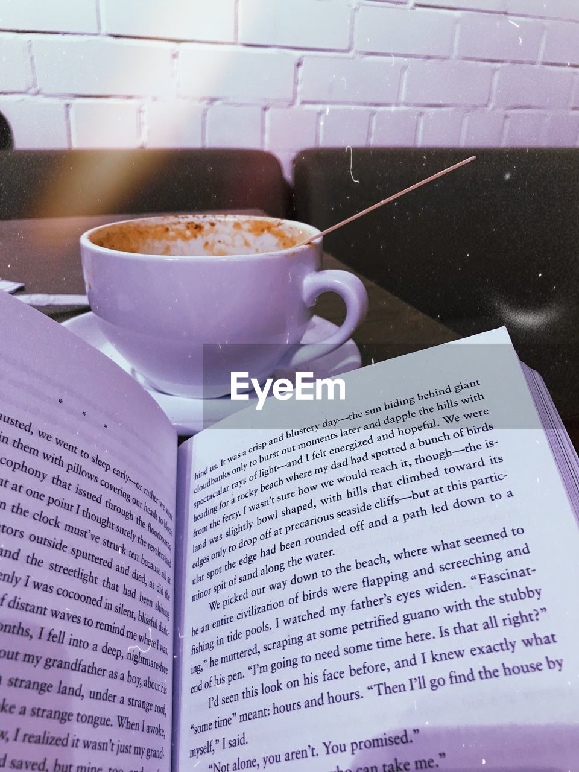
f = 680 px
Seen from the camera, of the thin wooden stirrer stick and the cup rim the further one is the thin wooden stirrer stick.
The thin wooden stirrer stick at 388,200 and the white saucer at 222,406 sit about 5.1 in from each other.
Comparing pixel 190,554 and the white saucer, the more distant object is the white saucer.
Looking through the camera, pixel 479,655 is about 8.0 in away.
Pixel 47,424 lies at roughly 9.4 in from the camera.
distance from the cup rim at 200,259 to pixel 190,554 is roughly 4.7 in
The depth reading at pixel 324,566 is 9.2 in.
